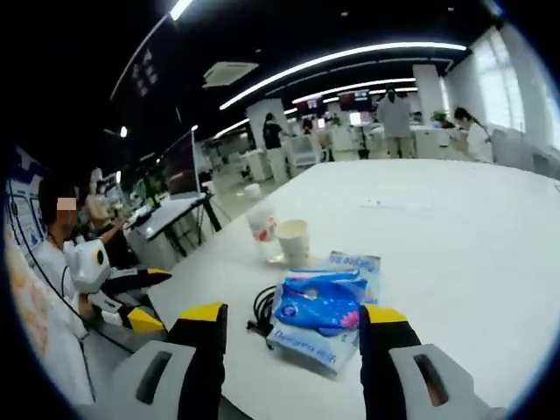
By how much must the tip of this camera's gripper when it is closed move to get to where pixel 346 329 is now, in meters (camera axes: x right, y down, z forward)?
(0.069, 0.099, 0.087)

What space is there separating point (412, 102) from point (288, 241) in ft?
20.835

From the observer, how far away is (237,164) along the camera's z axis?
4756 millimetres

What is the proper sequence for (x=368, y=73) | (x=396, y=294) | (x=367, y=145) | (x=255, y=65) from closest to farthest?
(x=396, y=294)
(x=255, y=65)
(x=367, y=145)
(x=368, y=73)

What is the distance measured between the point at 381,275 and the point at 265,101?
17.031ft

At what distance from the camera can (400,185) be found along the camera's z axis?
1.977ft

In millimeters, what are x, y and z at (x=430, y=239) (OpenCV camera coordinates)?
(318, 47, 321)

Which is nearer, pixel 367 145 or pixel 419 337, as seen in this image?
pixel 419 337

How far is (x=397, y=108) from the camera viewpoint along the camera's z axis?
2.055 m

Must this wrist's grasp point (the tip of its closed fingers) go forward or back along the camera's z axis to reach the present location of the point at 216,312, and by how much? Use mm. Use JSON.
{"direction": "back", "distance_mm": 38}

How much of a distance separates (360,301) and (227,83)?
13.812ft

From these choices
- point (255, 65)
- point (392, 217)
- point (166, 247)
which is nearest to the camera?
point (392, 217)

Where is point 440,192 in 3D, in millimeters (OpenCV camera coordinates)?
(516, -86, 466)

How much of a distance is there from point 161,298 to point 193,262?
16.5 centimetres

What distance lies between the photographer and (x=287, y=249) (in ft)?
1.194

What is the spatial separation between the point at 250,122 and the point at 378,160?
14.750ft

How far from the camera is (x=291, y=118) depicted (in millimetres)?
4450

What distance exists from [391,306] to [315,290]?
0.128 m

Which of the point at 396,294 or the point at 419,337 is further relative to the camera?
the point at 396,294

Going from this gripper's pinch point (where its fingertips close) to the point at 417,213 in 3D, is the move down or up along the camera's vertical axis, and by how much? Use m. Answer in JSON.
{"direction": "up", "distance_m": 0.070}

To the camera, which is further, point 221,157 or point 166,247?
point 221,157

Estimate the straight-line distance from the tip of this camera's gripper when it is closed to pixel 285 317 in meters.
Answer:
0.133

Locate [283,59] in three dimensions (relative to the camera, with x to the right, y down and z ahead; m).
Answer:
(-0.107, -3.296, 2.768)

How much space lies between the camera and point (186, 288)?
409 mm

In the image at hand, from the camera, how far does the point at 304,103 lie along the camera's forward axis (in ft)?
10.878

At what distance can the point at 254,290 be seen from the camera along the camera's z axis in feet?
1.167

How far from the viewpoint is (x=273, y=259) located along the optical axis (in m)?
0.421
